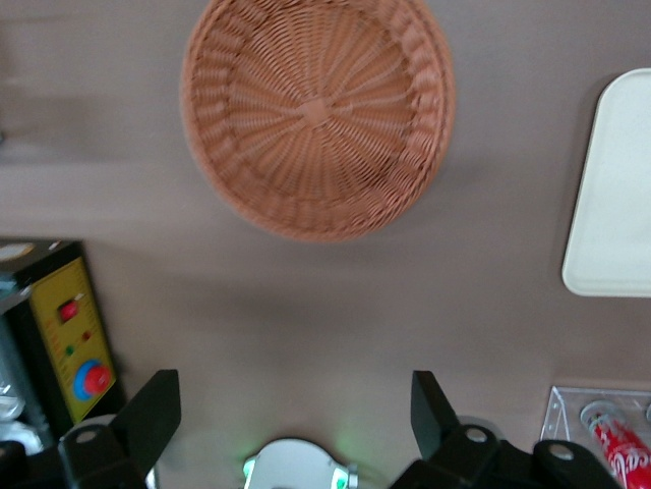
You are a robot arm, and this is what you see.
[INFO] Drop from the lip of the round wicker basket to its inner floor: 4.5 centimeters
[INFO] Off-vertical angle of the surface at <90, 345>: 1 deg
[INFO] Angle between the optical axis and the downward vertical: 23 deg
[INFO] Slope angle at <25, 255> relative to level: 88 deg
